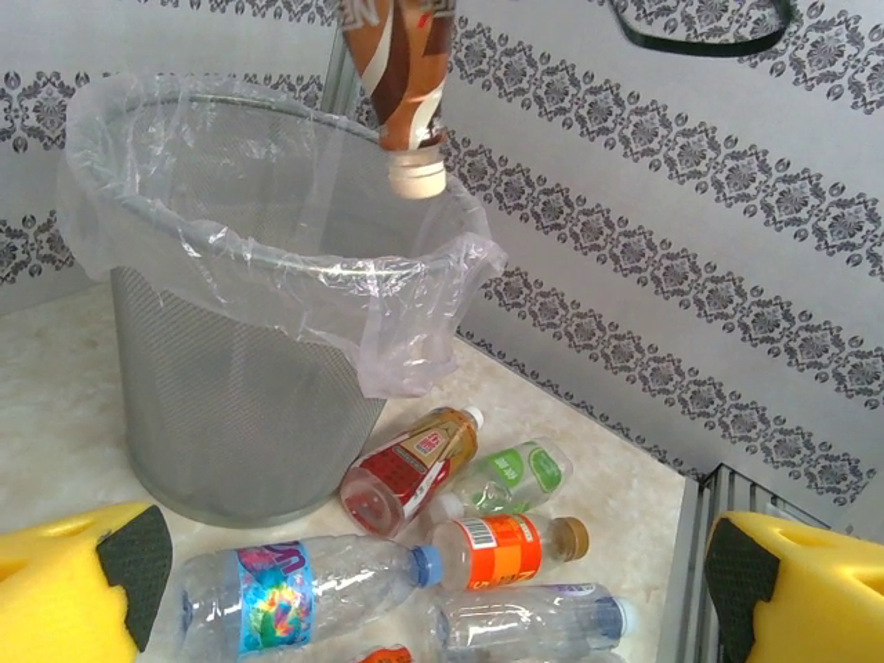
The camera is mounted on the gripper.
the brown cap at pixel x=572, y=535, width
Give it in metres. Looks like 0.032 m.
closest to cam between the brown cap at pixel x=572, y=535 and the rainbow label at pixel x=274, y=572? Pretty sure it's the rainbow label.
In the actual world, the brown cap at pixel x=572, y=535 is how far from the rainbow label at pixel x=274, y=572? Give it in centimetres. My estimate is 28.3 cm.
